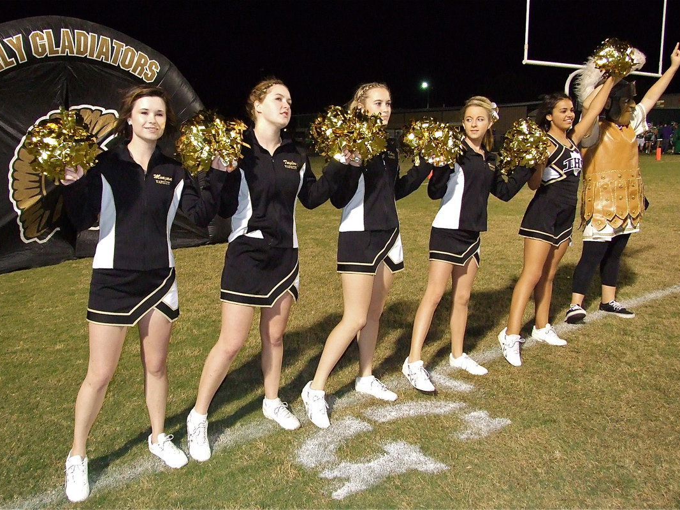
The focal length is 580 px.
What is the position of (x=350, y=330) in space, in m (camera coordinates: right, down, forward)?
(0.06, 0.41, 3.16)

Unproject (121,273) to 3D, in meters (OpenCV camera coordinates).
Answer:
(-0.95, 0.08, 2.51)

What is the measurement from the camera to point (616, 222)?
4.76 meters

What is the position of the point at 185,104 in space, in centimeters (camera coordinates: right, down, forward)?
(-204, -198, 767)

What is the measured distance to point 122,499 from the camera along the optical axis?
8.29 feet

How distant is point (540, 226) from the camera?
4.05m

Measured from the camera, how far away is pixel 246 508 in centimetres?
245

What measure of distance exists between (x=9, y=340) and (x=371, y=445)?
3.18 meters

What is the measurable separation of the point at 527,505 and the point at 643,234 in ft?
22.2

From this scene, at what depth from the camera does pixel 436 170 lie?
3.34 meters

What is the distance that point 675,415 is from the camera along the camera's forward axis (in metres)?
3.22

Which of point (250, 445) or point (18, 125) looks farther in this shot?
point (18, 125)

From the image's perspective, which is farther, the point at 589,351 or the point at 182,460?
the point at 589,351

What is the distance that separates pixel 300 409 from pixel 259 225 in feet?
4.04

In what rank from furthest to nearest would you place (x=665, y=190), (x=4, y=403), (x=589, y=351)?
(x=665, y=190) → (x=589, y=351) → (x=4, y=403)

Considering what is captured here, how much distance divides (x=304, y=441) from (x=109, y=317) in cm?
119

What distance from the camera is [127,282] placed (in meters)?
2.52

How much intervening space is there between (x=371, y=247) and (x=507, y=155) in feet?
3.89

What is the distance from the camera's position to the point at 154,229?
2.57 m

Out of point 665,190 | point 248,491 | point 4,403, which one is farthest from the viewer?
point 665,190

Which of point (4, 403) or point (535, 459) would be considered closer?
point (535, 459)

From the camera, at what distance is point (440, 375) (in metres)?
3.85

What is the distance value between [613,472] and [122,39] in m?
7.02
